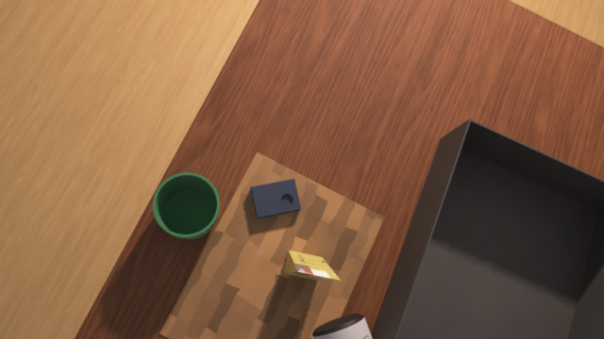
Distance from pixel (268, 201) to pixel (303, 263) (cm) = 11.9 cm
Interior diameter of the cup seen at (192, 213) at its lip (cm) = 7.7 cm
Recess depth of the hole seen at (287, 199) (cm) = 0.5 cm
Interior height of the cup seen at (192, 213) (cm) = 7.1 cm
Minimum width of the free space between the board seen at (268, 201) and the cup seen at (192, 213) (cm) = 5.0 cm
